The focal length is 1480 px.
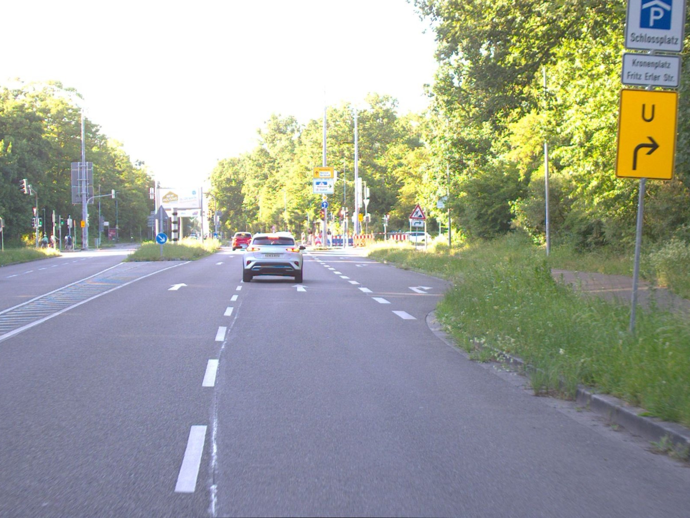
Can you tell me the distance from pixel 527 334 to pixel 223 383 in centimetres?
450

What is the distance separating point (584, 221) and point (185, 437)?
46.1 m

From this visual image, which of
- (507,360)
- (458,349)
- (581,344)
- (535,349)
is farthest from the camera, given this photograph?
(458,349)

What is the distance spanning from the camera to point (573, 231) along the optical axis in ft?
183

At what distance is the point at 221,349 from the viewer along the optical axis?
736 inches

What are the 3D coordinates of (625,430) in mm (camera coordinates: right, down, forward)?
(2230, 1353, 11779)

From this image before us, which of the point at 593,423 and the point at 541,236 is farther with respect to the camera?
the point at 541,236

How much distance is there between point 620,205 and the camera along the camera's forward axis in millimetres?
46484

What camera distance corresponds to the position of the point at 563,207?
61.5m

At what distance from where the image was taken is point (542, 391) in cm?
1460

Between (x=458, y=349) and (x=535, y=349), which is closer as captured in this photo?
(x=535, y=349)

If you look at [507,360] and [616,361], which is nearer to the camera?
[616,361]

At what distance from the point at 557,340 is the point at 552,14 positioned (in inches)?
831

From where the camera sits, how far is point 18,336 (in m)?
20.4

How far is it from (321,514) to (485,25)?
29649mm

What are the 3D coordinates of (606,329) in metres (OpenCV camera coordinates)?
(2.49, 0.66, 14.11)

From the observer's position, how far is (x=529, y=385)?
49.7 feet

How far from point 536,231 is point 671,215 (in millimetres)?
24877

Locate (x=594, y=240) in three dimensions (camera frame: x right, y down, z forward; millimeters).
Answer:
(9099, -670, 54195)

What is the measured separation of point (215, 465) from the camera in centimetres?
954

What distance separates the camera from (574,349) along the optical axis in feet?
47.6

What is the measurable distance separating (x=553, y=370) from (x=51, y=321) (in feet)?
38.7

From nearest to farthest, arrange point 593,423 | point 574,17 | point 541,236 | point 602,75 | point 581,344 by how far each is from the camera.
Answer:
point 593,423 → point 581,344 → point 574,17 → point 602,75 → point 541,236
